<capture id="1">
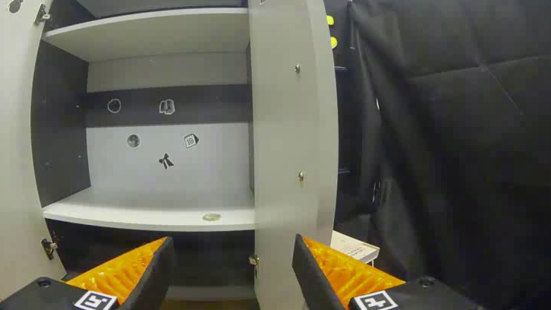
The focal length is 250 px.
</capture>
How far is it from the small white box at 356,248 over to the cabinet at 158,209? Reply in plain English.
My estimate is 537 mm.

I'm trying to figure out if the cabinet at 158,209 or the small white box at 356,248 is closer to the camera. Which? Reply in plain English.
The cabinet is nearer.

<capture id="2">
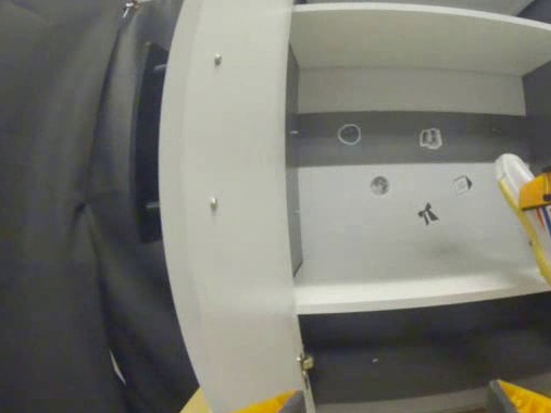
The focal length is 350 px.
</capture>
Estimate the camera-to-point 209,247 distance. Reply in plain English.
Depth: 202 mm.

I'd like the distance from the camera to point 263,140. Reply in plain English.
Point 263,140 sits about 333 mm away.

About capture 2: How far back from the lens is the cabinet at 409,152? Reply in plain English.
That's 574 mm.

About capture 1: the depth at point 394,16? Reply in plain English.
Maybe 783 mm.

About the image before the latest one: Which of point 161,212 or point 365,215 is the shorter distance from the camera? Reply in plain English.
I'd say point 161,212.

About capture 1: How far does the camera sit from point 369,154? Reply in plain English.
Roughly 1002 mm.

